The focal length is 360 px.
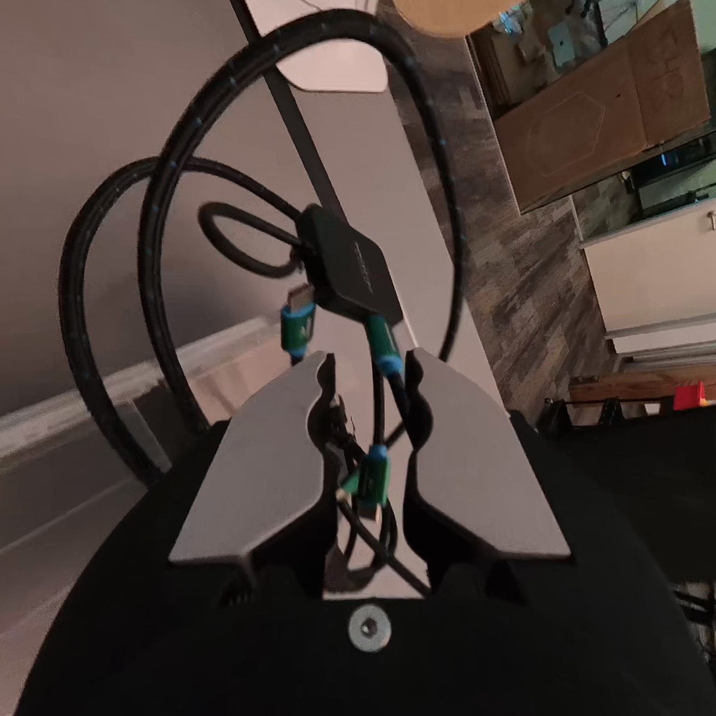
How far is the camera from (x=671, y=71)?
1748 mm

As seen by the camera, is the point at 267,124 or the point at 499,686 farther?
the point at 267,124

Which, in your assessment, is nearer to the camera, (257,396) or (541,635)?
(541,635)

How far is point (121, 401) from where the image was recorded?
196 millimetres

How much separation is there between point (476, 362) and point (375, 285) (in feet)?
1.079

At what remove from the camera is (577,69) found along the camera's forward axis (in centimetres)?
196.5

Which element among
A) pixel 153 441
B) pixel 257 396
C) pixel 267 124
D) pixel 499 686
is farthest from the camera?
pixel 267 124

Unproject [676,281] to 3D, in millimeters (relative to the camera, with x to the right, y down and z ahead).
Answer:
(2800, -653, 3082)

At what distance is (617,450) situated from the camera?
59.9cm

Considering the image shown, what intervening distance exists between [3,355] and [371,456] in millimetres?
193

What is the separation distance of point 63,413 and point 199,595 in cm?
16.3

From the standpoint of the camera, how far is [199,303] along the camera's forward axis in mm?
256

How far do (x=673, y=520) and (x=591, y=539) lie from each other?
826 mm

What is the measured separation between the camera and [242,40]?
31.0 cm

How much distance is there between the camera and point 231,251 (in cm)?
21.2

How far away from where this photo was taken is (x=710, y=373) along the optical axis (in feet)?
6.889

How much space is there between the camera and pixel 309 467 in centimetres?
7.9

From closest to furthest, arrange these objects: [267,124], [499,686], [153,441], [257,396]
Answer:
1. [499,686]
2. [257,396]
3. [153,441]
4. [267,124]

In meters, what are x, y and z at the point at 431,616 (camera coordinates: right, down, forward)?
(0.010, 0.037, 0.049)

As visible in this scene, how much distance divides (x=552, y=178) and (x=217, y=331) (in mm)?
2607

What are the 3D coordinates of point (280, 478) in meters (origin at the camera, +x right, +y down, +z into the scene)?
(-0.017, 0.026, 0.077)

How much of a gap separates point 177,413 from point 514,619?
0.756ft
